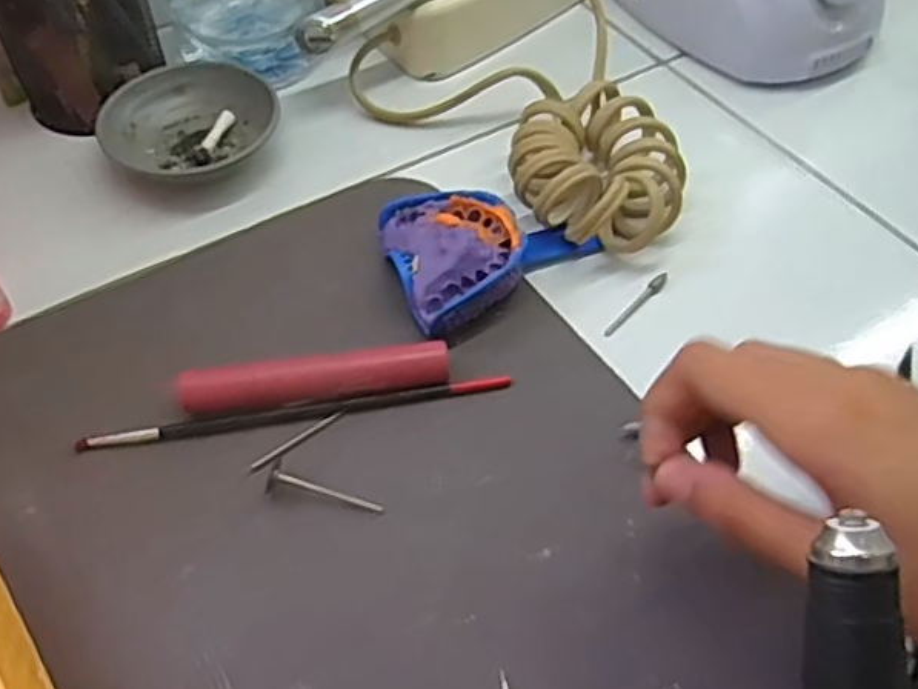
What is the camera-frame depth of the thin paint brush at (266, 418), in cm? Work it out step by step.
Edges: (73, 446), (512, 383)
Real span parallel to the image plane ~ 17.8 cm
Apparent span = sqrt((512 - 73)**2 + (446 - 383)**2) = 443 px
Focal length ~ 860 px
Depth = focal length * real span / apparent span = 860 * 17.8 / 443 = 34.6 cm
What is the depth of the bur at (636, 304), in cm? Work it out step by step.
Edges: (604, 336), (667, 273)
Real span parallel to the image plane ~ 3.9 cm
Apparent span = sqrt((667 - 604)**2 + (336 - 273)**2) = 89 px
Depth = focal length * real span / apparent span = 860 * 3.9 / 89 = 37.7 cm
